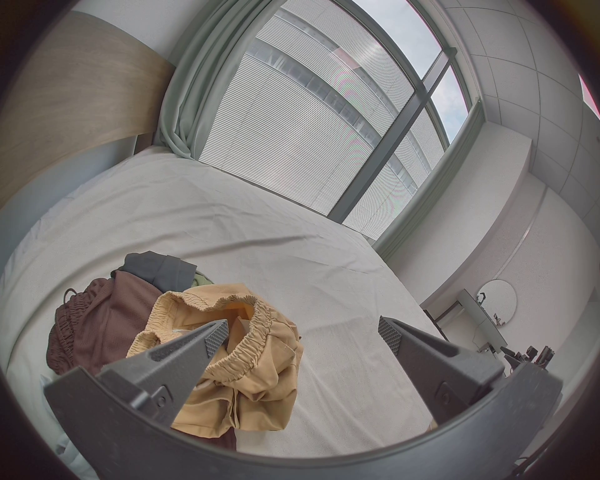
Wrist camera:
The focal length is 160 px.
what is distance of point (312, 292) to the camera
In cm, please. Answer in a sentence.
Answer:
Point (312, 292) has a depth from the camera of 51.6 cm.
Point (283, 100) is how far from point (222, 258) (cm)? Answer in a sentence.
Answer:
The distance separating point (222, 258) and point (283, 100) is roughly 108.0 cm.
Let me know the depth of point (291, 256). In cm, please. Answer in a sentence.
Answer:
From the lens, point (291, 256) is about 61.6 cm away.
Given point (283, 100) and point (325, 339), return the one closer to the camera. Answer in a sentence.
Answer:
Between point (283, 100) and point (325, 339), the one that comes first in depth is point (325, 339).
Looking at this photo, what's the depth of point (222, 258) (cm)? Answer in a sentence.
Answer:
The depth of point (222, 258) is 41.2 cm.
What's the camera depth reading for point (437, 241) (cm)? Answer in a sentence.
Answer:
The distance between the camera and point (437, 241) comes out to 164.6 cm.
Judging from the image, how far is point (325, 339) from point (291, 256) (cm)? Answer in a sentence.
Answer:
Point (325, 339) and point (291, 256) are 32.3 cm apart.
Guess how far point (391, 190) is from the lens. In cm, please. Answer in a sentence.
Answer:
Point (391, 190) lies at roughly 155.4 cm from the camera.
